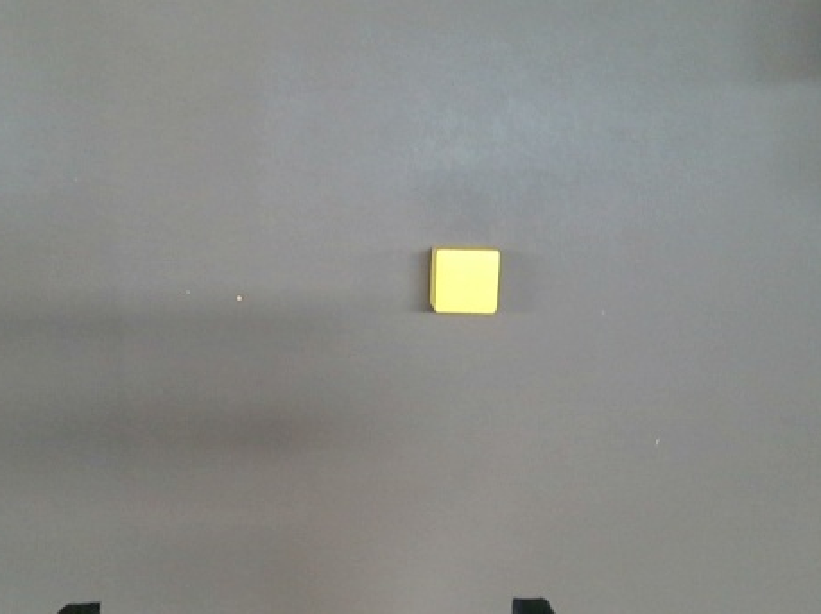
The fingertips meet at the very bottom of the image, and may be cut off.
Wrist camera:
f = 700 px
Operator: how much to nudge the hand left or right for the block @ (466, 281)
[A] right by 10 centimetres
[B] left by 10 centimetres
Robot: [A]
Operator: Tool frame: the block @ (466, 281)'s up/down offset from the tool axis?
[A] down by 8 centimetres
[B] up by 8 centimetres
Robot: [B]
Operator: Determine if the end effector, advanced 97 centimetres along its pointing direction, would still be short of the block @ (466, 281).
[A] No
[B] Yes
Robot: [A]
